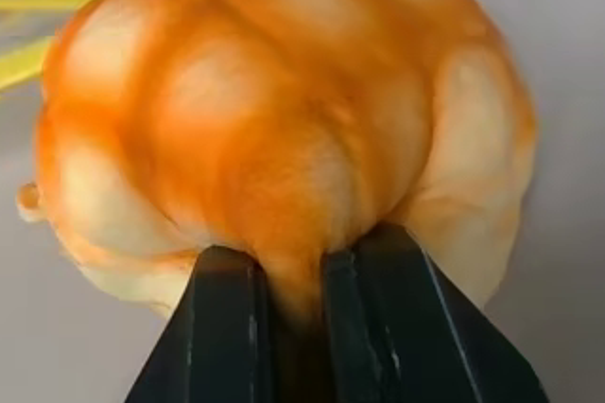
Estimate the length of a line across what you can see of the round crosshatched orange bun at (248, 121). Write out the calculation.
Physical size ≈ 6.7 cm
Opposite edges: (37, 119), (535, 125)
Apparent size = √((535 − 37)² + (125 − 119)²) = 498 px
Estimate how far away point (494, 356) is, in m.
0.07
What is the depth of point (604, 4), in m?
0.15
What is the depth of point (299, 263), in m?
0.08
